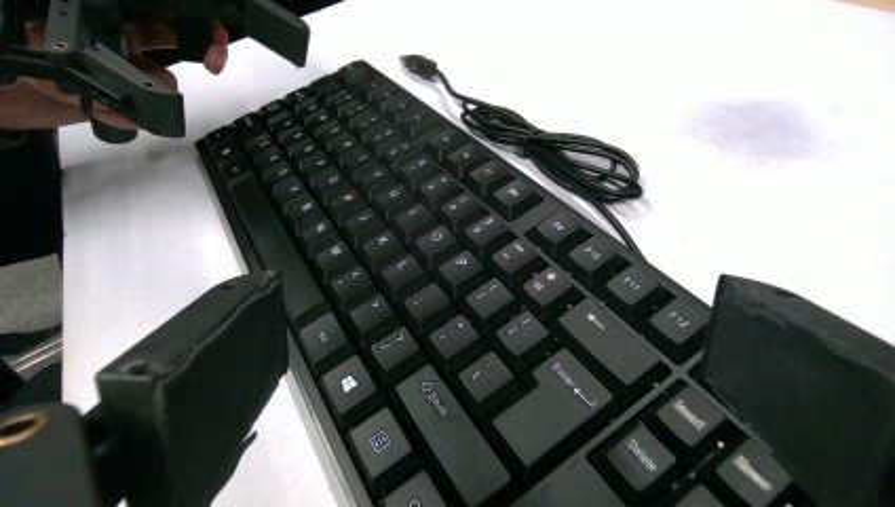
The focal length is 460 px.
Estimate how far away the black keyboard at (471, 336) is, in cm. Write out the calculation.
Actual span ≈ 12.5 cm
Edge pixels: (318, 413), (631, 256)
Span in pixels = √((631 − 318)² + (413 − 256)²) = 350 px
Depth = focal length × actual span / span in pixels = 460 × 12.5 / 350 = 16.4 cm
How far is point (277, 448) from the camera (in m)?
0.163
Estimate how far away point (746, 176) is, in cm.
20.9
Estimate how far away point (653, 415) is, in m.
0.130
